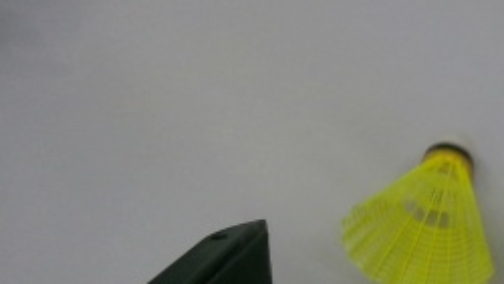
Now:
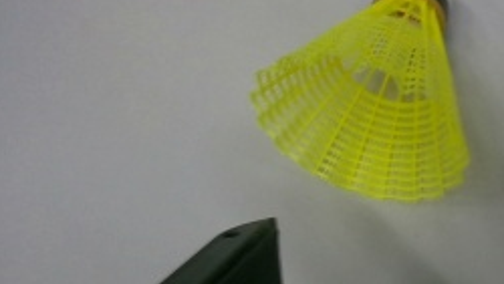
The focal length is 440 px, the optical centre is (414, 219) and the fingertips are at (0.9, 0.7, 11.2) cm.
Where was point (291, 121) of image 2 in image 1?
[361, 239]
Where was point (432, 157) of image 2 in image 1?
[462, 270]
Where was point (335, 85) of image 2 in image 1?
[392, 215]
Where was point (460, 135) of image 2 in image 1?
[486, 253]
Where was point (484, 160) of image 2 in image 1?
[502, 275]
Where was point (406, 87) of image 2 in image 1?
[442, 218]
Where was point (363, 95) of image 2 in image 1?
[411, 222]
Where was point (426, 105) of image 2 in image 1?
[457, 231]
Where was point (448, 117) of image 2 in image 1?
[475, 240]
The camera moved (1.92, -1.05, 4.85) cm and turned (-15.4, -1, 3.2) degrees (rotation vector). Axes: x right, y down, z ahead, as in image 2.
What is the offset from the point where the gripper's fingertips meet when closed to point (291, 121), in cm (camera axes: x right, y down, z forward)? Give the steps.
Match in image 1: (361, 239)
Lens distortion: small
With the camera's turn undone = (361, 239) rotated by (15.4, 1, -3.2) degrees = (366, 122)
Disparity in x = 366 - 291 = 75 px
Pixels from centre = 366 - 414 = -48 px
Depth = (focal length * move right - pixels from centre * move ahead) / disparity = (440 * 1.92 - (-48) * 4.85) / 75 = (844.8 - (-232.8)) / 75 = 1077.6 / 75 = 14.4 cm
Right of the camera = (x - centre x) * depth / focal length = (291 - 414) * 14.4 / 440 = -4.0 cm
Down from the camera = (y - centre y) * depth / focal length = (121 - 219) * 14.4 / 440 = -3.2 cm
Offset = (right, down, depth) - fingertips = (-4.0, -3.2, 14.4) - (0.9, 0.7, 11.2) = (-4.9, -3.9, 3.2) cm
Between the fingers? no
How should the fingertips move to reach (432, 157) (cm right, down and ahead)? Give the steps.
Match in image 1: (462, 270)
Lens distortion: small
With the camera's turn undone = (462, 270) rotated by (15.4, 1, -3.2) degrees = (470, 148)
Disparity in x = 470 - 432 = 38 px
Pixels from centre = 470 - 414 = 56 px
Depth = (focal length * move right - pixels from centre * move ahead) / disparity = (440 * 1.92 - 56 * 4.85) / 38 = (844.8 - 271.6) / 38 = 573.2 / 38 = 15.1 cm
Right of the camera = (x - centre x) * depth / focal length = (432 - 414) * 15.1 / 440 = 0.6 cm
Down from the camera = (y - centre y) * depth / focal length = (157 - 219) * 15.1 / 440 = -2.1 cm
Offset = (right, down, depth) - fingertips = (0.6, -2.1, 15.1) - (0.9, 0.7, 11.2) = (-0.3, -2.8, 3.9) cm
Between the fingers? no
